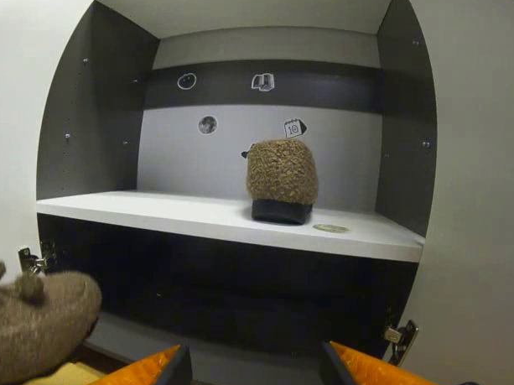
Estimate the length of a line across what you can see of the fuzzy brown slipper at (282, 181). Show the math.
Real size ≈ 6.5 cm
Edge pixels: (246, 181), (318, 181)
Size in the image = 318 - 246 = 72 px
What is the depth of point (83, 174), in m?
0.375
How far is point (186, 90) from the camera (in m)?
0.468
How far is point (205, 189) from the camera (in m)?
0.509
